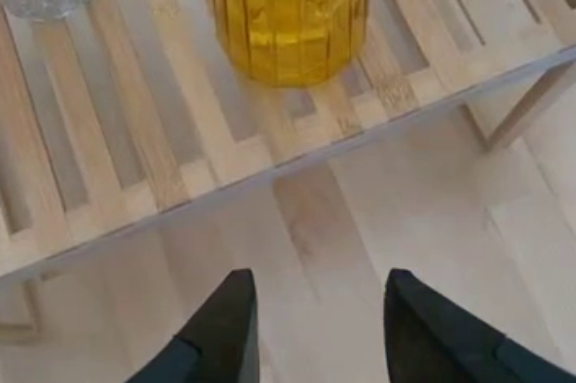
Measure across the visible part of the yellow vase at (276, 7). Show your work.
True size ≈ 6.0 cm
Edge pixels: (214, 7), (367, 7)
Size in pixels = 367 - 214 = 153 px
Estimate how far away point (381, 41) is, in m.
0.243
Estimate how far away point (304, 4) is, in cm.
18.7
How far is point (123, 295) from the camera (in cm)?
39.9
